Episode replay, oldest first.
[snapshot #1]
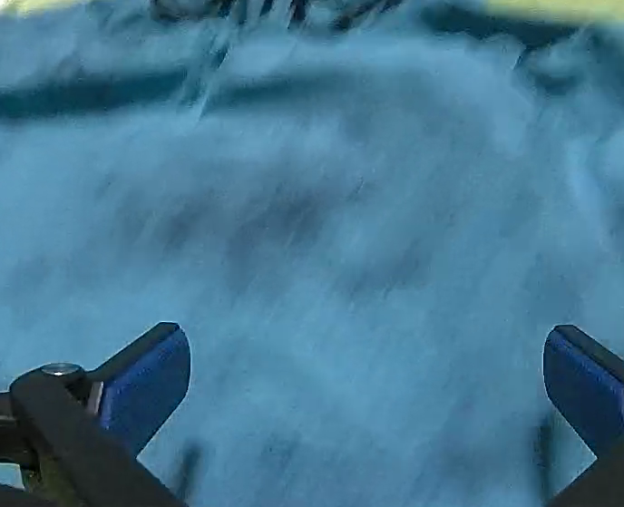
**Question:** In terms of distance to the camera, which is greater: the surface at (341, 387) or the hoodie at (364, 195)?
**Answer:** The hoodie at (364, 195) lies farther out.

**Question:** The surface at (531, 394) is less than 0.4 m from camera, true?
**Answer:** Yes.

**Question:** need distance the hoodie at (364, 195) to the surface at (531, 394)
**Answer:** It's about 0.128 m.

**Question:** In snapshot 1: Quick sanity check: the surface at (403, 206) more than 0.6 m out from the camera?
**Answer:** No.

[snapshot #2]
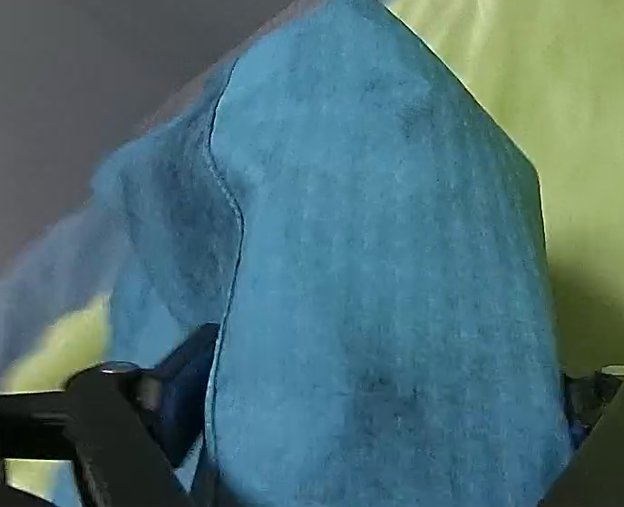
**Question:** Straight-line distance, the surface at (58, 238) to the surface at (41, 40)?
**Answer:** Roughly 1.578 m in a straight line.

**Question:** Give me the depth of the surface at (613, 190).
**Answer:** It's about 0.240 m away.

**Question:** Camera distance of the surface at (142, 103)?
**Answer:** Maybe 2.221 m.

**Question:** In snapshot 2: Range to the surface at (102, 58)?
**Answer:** That's 2.149 m.

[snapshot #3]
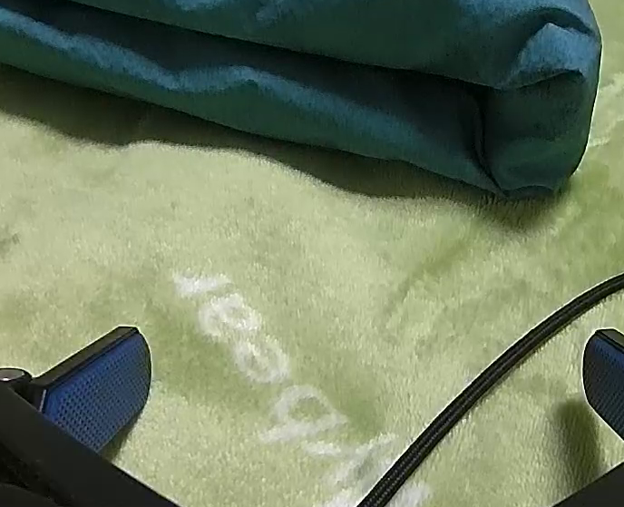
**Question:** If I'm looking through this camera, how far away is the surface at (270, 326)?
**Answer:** About 0.163 m.

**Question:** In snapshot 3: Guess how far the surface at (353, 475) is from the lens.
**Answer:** About 0.138 m.

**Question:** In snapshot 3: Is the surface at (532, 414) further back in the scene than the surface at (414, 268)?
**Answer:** No.

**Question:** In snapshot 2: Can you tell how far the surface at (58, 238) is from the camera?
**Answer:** Somewhere near 0.722 m.

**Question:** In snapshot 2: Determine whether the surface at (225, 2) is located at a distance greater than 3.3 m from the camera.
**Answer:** No.

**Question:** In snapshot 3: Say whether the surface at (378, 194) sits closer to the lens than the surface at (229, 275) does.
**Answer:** No.

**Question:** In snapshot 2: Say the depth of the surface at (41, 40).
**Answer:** Approximately 2.008 m.

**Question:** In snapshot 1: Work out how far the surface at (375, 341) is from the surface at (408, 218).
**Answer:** ~0.068 m

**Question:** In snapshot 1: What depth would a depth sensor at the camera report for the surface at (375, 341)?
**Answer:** About 0.238 m.

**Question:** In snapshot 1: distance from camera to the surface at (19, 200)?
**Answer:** 0.345 m.

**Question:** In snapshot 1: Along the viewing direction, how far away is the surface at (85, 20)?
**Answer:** 0.501 m from the camera.

